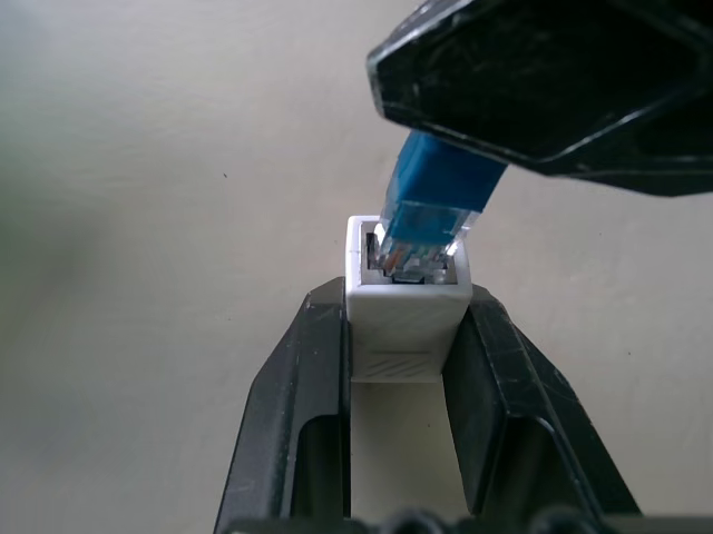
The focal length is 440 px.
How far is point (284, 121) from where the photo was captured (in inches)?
5.03

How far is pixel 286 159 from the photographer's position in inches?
4.83

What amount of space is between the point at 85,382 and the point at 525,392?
0.088m

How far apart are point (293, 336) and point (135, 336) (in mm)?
45

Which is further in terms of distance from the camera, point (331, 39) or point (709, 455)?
point (331, 39)

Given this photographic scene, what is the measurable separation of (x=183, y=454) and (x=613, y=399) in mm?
100

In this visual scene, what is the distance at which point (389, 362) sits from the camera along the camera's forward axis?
0.087 metres

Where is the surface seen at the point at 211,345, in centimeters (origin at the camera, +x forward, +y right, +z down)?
(9.9, -3.3, 1.7)

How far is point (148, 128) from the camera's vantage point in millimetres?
121

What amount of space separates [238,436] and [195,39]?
124 mm

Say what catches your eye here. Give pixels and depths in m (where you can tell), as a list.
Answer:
- white coupler (409, 304): 0.076 m
- blue cable (440, 205)

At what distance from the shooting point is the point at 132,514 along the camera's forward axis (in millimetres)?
84

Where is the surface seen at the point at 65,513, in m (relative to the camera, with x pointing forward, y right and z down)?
(0.083, -0.056, 0.047)

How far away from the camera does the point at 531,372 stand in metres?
0.067

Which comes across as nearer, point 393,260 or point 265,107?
point 393,260

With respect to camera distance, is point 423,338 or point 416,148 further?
point 423,338

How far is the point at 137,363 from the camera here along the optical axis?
0.096 meters

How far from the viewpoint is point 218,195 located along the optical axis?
4.54 inches
